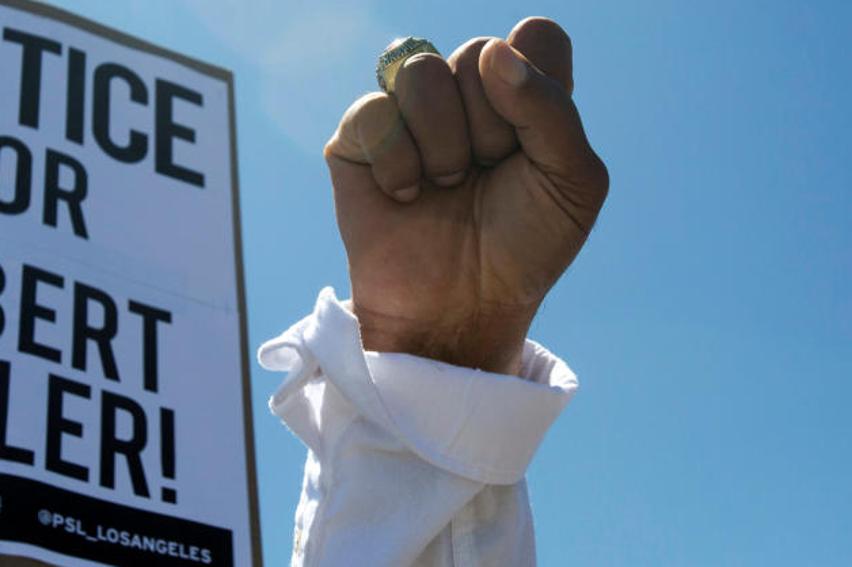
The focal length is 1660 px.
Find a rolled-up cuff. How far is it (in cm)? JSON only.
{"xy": [421, 396], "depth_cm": 75.8}
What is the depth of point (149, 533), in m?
1.102
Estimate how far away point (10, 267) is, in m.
1.155
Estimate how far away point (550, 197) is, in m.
0.742
